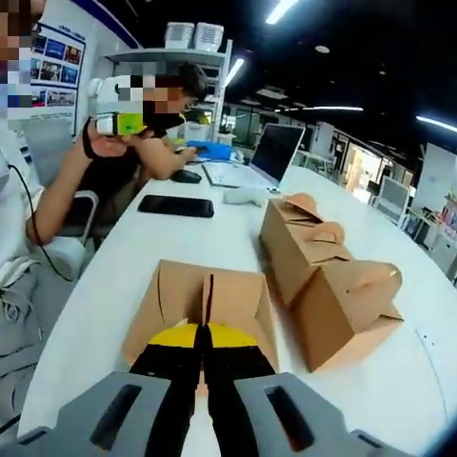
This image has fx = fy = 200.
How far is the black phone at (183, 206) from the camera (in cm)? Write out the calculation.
Actual span ≈ 17.4 cm
Endpoints: (139, 202), (213, 209)
Span in pixels = √((213 − 139)² + (209 − 202)²) = 74 px
Distance from the camera = focal length × actual span / span in pixels = 200 × 17.4 / 74 = 47.0 cm
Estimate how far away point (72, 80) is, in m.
1.257
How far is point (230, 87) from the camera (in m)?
4.872
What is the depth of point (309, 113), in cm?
440.6
